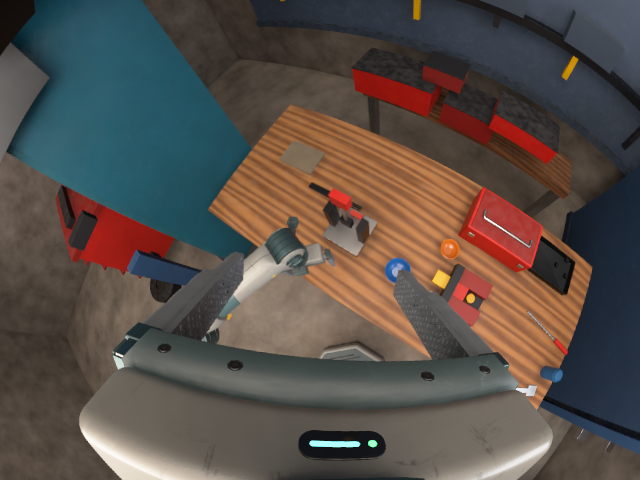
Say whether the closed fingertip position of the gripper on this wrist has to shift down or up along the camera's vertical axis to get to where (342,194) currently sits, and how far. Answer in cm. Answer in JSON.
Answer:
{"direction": "up", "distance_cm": 17.3}

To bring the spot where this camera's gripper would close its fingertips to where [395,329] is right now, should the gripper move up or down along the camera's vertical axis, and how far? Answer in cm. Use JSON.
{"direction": "down", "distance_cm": 35.1}

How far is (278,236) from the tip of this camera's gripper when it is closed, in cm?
34.3

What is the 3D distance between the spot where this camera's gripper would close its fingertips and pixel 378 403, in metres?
0.152

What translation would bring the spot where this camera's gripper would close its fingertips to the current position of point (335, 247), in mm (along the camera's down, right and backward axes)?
(5, 70, -945)

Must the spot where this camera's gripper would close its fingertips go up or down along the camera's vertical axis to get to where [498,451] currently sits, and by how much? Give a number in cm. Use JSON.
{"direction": "down", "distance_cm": 2.1}

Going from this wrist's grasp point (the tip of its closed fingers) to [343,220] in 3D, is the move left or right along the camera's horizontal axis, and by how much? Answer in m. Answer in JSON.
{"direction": "right", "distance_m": 0.092}

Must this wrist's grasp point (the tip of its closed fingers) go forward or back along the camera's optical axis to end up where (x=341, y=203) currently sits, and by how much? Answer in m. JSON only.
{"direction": "forward", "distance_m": 0.585}

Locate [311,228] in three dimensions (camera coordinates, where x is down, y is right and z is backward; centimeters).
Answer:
(-5.5, -4.0, -120.0)

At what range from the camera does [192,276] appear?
182.6 cm

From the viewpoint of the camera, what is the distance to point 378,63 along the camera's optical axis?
1.355m

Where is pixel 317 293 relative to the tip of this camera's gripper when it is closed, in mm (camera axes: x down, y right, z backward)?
(392, -20, -1755)

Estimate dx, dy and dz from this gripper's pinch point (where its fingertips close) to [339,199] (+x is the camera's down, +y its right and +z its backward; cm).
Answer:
(-15.6, 6.1, -57.9)

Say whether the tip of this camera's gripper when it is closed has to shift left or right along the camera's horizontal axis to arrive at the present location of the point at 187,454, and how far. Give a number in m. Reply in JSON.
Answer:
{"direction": "left", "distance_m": 0.027}

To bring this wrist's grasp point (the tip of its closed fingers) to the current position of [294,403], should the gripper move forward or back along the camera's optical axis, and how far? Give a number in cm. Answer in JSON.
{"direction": "back", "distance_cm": 15.1}

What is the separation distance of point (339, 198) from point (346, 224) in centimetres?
23.1

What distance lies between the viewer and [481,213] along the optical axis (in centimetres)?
91.0

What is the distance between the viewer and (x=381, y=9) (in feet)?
4.391
